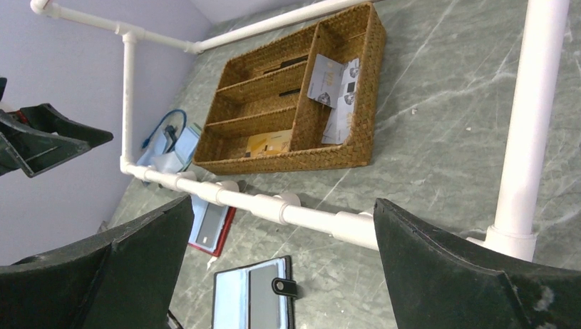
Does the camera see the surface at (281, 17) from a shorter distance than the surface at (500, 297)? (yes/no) No
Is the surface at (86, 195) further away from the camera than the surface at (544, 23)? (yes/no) Yes
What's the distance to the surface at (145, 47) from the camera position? 889 millimetres
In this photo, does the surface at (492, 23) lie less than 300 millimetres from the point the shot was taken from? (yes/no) No
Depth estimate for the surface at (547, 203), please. 291 millimetres
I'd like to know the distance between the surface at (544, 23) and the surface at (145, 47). 927 millimetres
